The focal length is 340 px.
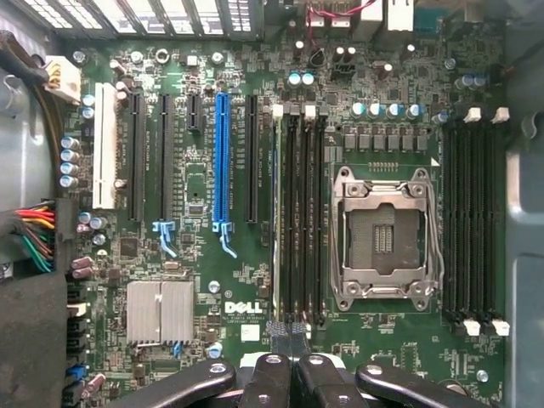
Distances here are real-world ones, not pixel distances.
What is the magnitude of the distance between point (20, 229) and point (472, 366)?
1.024ft

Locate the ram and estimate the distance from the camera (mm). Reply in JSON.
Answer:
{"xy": [274, 220], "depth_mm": 239}

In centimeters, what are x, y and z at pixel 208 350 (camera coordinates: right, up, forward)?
(-4.4, -10.1, 23.6)

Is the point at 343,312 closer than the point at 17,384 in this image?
No

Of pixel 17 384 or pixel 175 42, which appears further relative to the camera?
pixel 175 42

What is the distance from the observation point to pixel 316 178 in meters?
0.239

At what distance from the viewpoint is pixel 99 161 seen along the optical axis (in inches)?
8.89

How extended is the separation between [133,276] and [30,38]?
0.172 metres

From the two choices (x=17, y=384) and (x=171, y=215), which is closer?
(x=17, y=384)

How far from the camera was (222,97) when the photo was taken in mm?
232

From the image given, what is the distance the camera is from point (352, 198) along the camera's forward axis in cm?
23.4

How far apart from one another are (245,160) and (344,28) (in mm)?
114

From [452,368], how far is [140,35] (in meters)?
0.330

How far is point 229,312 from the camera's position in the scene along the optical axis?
0.781 ft

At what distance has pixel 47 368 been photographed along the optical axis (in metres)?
0.195

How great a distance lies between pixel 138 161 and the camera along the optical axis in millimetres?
231

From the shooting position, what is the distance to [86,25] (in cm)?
22.4

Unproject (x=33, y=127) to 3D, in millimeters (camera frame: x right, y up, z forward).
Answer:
(-159, 53, 221)
